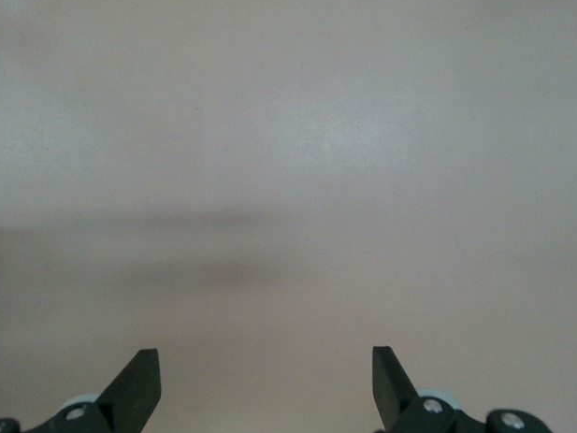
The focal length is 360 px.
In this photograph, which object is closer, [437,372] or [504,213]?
[504,213]

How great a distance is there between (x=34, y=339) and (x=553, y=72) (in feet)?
3.168

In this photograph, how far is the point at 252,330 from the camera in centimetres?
62.8

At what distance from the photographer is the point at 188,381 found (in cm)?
63.3

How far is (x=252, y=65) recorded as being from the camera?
56.6 cm

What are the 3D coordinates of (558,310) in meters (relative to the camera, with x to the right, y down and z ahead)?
(0.479, 0.166, 0.631)

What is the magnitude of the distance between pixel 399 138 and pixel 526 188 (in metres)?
0.233

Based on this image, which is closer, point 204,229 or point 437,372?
point 204,229

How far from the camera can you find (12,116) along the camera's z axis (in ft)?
1.867

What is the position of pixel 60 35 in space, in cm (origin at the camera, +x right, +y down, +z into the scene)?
(-34.8, -27.7, 55.2)

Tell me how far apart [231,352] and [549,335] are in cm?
56.8

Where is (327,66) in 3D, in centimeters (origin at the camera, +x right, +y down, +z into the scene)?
(6.2, -23.5, 56.8)

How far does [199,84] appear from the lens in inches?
22.41

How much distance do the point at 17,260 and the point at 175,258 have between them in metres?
0.264

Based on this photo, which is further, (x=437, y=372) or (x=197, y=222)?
(x=437, y=372)

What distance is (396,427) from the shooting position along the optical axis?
0.322 ft

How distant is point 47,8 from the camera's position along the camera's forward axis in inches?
21.51

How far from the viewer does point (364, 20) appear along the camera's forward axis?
0.558 meters

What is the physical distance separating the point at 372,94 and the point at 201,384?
1.879 feet

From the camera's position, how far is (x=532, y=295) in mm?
626

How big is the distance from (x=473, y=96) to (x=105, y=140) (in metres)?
0.594
